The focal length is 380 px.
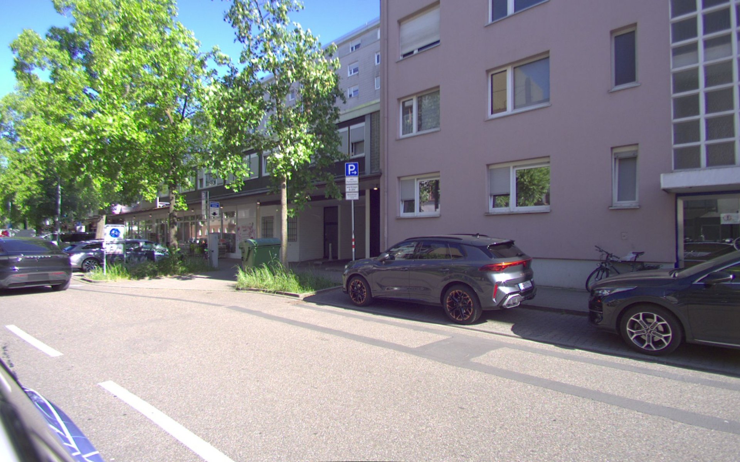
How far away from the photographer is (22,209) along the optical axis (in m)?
41.1

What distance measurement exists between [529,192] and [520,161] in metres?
4.49

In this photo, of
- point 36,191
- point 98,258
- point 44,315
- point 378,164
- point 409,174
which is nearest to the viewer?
point 44,315

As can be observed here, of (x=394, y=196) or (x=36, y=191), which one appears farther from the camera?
(x=36, y=191)

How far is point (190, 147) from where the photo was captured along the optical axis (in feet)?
48.9

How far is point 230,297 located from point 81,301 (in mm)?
3680

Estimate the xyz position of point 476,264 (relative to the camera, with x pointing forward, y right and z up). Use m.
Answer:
(6.96, 2.04, -0.61)

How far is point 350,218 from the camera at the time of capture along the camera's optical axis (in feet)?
75.7

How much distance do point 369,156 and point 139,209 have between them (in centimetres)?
2499

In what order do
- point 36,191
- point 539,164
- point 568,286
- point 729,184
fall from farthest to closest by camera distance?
point 36,191 > point 539,164 > point 568,286 > point 729,184

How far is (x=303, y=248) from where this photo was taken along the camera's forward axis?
74.3 feet

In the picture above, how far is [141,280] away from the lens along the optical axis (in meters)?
15.0

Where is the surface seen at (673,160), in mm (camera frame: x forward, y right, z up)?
(8345, 6719, 1463)

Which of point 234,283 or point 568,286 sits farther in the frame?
point 234,283

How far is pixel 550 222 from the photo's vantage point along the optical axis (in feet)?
33.1

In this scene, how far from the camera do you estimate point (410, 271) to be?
25.4 ft

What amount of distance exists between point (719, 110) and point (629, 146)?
5.33ft

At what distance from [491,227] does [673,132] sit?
459 cm

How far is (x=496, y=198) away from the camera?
11.7 m

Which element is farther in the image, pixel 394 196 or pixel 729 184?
pixel 394 196

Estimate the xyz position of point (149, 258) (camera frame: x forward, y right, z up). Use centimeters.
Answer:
(1802, -1007, -134)

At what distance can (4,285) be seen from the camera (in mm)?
9776

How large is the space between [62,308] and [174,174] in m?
9.15
